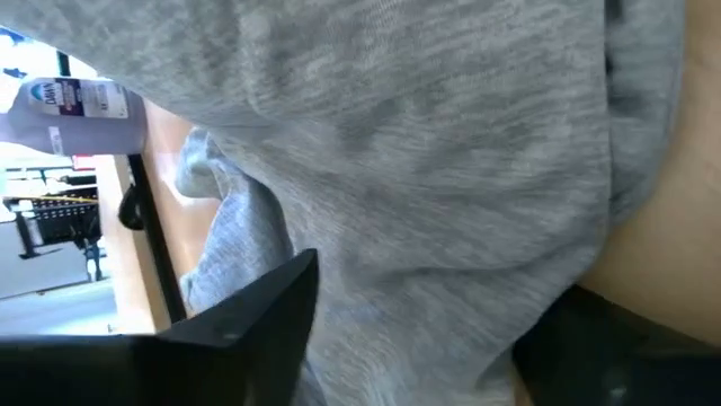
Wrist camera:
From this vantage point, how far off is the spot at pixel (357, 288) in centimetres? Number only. 11.2
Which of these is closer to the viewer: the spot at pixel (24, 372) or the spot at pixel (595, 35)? spot at pixel (24, 372)
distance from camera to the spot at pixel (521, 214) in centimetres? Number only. 7.4
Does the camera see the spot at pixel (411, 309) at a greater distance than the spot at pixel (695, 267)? yes
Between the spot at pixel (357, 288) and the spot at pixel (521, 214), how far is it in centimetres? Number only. 5.6
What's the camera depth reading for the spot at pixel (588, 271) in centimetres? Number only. 7.3
